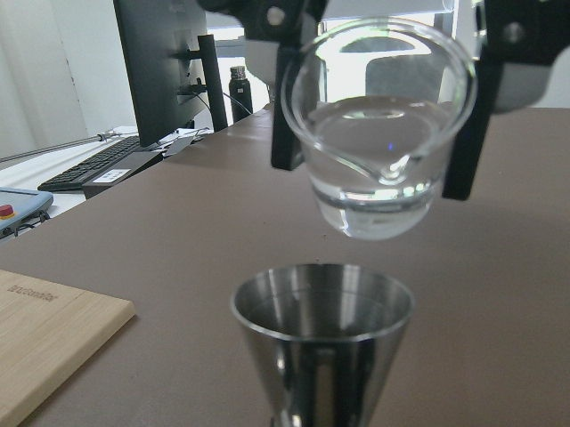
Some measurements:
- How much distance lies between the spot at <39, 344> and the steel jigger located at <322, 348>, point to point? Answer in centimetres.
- 33.8cm
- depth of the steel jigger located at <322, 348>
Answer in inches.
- 5.9in
